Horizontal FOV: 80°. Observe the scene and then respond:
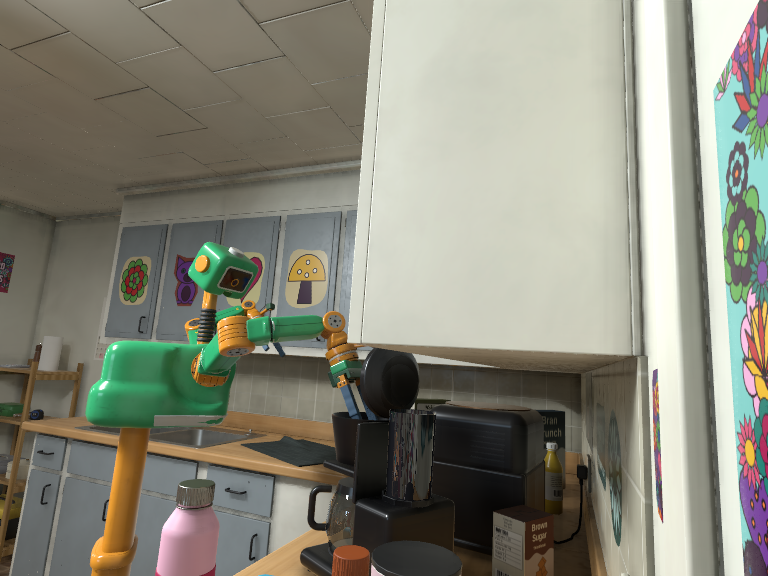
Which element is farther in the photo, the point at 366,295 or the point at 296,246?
the point at 296,246

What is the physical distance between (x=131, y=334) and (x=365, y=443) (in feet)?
7.50

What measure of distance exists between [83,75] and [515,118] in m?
1.83

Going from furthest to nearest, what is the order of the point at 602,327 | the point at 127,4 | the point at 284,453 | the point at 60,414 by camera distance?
the point at 60,414
the point at 284,453
the point at 127,4
the point at 602,327

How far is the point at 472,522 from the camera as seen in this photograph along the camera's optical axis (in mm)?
1032

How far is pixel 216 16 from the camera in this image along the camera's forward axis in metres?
1.35

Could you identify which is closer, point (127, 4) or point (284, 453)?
point (127, 4)

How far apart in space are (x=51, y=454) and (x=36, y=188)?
5.691 feet

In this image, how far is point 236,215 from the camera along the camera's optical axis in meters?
2.51

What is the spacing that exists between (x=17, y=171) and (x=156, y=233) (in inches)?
35.43

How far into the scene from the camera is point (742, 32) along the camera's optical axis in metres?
0.19

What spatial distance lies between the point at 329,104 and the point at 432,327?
1.50m

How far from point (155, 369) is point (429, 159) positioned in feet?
2.95

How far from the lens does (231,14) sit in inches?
52.73

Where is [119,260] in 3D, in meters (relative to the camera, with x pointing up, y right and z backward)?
(0.168, -1.615, -2.772)

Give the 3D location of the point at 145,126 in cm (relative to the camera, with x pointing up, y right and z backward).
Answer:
(72.7, -107.4, -204.4)

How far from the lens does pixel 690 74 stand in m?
0.26

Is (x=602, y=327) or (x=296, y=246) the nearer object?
(x=602, y=327)

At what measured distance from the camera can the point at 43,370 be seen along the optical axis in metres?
3.04

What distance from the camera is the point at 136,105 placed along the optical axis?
187.2 cm

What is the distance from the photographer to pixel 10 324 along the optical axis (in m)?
3.30

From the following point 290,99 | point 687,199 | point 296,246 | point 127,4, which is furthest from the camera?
point 296,246

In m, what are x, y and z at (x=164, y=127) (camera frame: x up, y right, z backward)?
(0.722, -0.987, -2.041)
